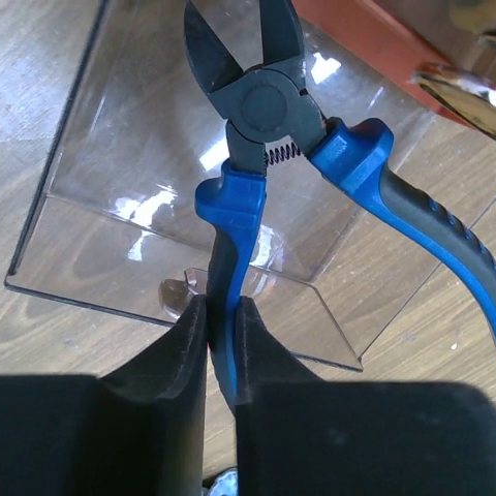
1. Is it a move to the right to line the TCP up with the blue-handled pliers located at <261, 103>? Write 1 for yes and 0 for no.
1
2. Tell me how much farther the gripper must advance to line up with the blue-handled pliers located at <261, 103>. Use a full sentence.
To be level with the blue-handled pliers located at <261, 103>, the gripper must still advance 0.9 centimeters.
